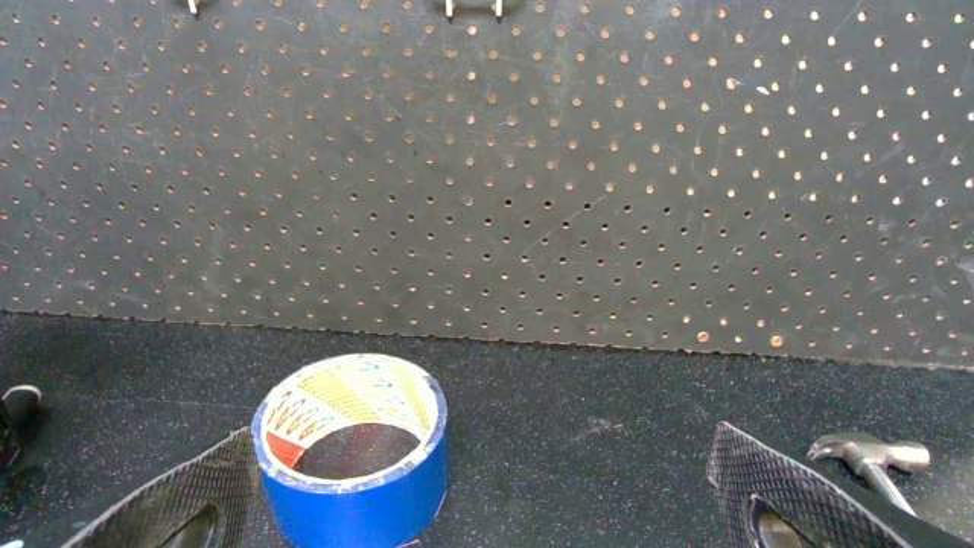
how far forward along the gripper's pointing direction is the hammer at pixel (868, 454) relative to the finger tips 4.8in
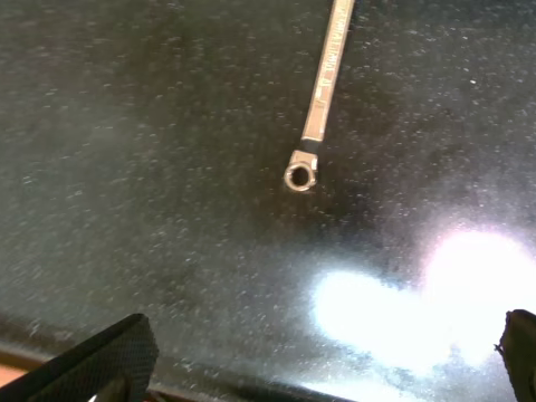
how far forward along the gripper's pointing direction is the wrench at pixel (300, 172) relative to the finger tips 5.9in
